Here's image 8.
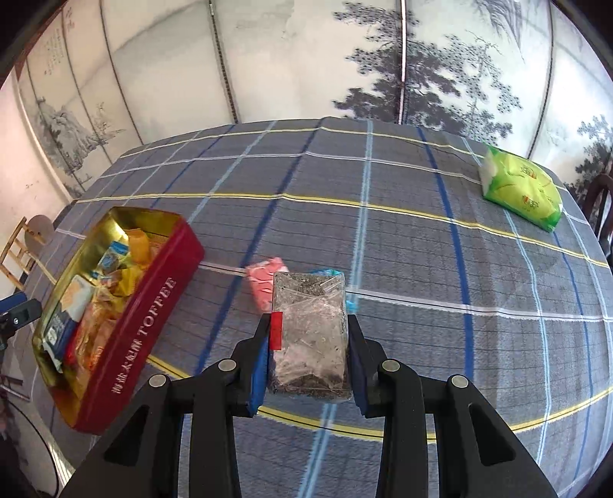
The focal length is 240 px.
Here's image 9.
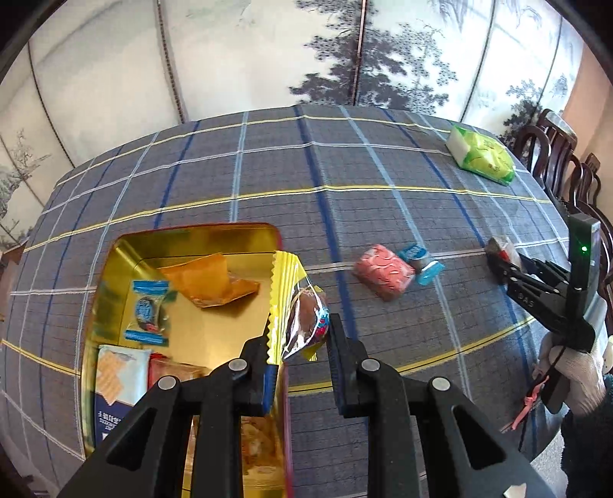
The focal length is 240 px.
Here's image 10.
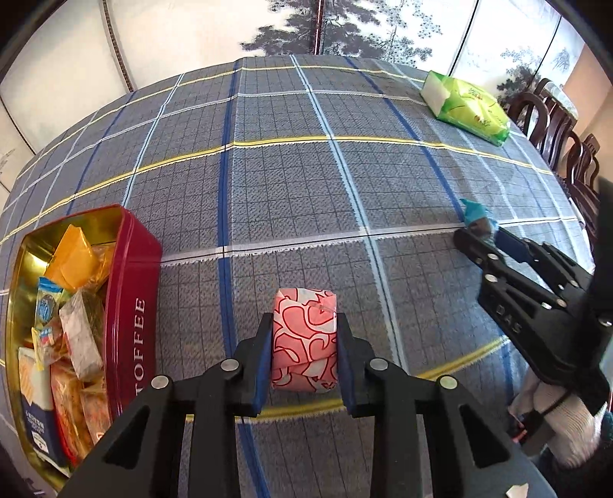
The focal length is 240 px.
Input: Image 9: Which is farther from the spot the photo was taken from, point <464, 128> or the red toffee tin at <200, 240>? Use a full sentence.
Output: Given point <464, 128> and the red toffee tin at <200, 240>, the farther one from the lens is point <464, 128>.
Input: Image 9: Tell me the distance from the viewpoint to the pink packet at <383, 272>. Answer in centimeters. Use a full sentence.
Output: The distance from the camera to the pink packet at <383, 272> is 19.7 centimeters.
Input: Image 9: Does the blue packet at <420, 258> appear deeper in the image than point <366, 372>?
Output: yes
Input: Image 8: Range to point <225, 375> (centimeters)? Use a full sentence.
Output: Point <225, 375> lies at roughly 7.0 centimeters from the camera.
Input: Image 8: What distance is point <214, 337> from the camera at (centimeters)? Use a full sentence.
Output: Relative to the camera, point <214, 337> sits at a depth of 17.6 centimeters.
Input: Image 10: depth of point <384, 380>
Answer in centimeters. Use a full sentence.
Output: The photo places point <384, 380> at a depth of 6.6 centimeters.
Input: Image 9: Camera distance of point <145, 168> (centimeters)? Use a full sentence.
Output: Measured from the camera, point <145, 168> is 32.2 centimeters away.
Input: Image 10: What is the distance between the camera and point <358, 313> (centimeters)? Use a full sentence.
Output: Seen from the camera, point <358, 313> lies at a depth of 14.5 centimeters.
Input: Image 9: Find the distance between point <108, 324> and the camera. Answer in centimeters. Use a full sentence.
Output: The distance between the camera and point <108, 324> comes out to 16.2 centimeters.
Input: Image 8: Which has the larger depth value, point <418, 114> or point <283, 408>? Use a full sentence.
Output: In terms of distance to the camera, between point <418, 114> and point <283, 408> the larger belongs to point <418, 114>.
